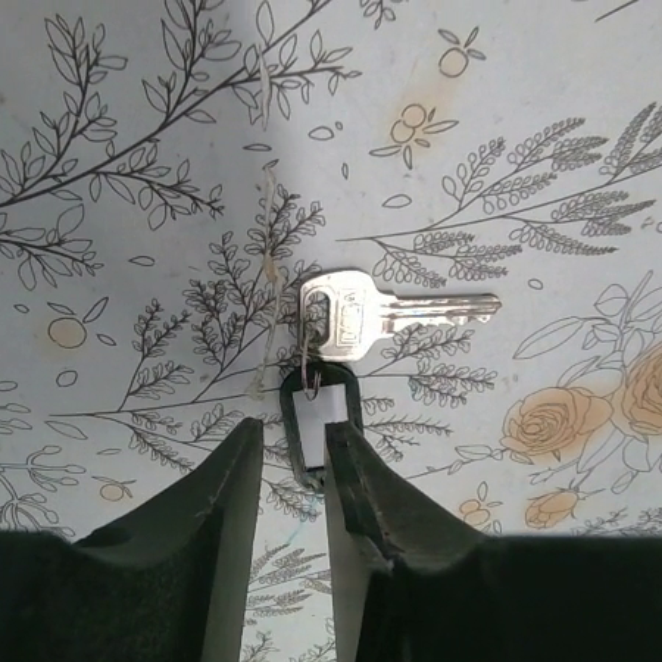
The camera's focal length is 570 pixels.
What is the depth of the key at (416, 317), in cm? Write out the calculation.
Actual span ≈ 5.0 cm
Edges: (300, 317), (490, 317)
Apparent span = 490 − 300 = 190 px
Distance = focal length × actual span / apparent span = 570 × 5.0 / 190 = 15.0 cm
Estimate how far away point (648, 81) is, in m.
0.123
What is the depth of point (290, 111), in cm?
12.0
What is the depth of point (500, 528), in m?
0.196
